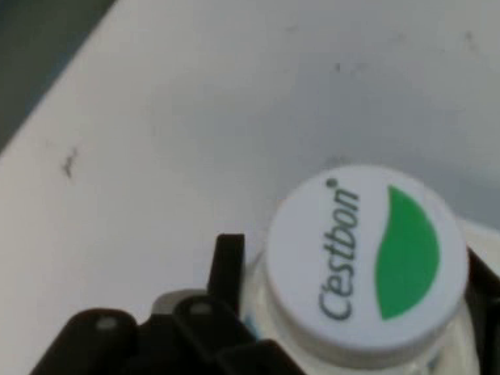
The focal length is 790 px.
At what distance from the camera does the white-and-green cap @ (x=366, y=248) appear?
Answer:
146 mm
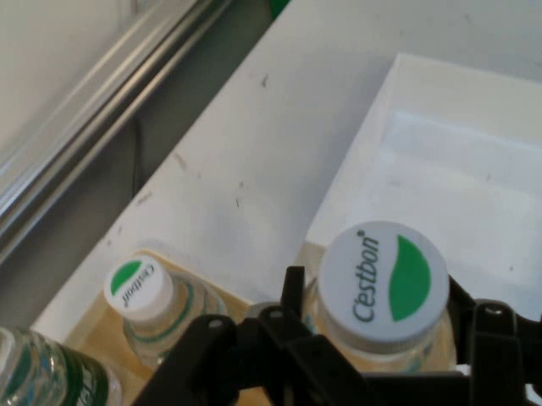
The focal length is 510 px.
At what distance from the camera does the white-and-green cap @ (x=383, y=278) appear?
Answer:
146 mm
